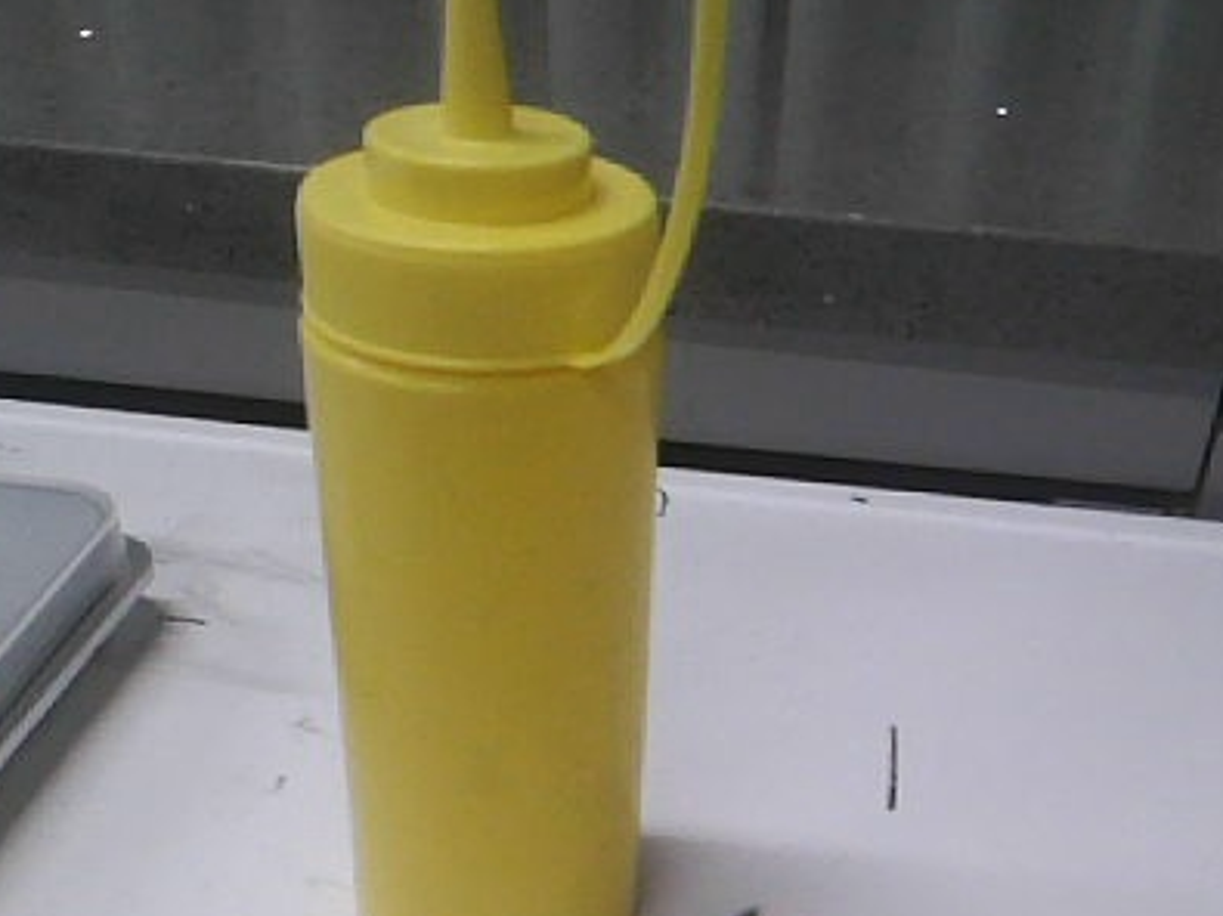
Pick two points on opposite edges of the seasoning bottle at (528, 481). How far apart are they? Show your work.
Real span ≈ 6.0 cm
Edge pixels: (316, 459), (658, 495)
Span in the image = √((658 − 316)² + (495 − 459)²) = 344 px
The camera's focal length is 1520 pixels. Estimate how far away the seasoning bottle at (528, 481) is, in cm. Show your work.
Depth = focal length × real span ÷ span in the image = 1520 × 6.0 ÷ 344 = 26.5 cm
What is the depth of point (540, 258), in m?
0.238
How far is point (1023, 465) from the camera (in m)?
0.537
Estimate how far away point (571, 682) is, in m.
0.282
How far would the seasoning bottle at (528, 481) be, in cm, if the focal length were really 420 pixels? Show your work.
Depth = focal length × real span ÷ span in the image = 420 × 6.0 ÷ 344 = 7.3 cm
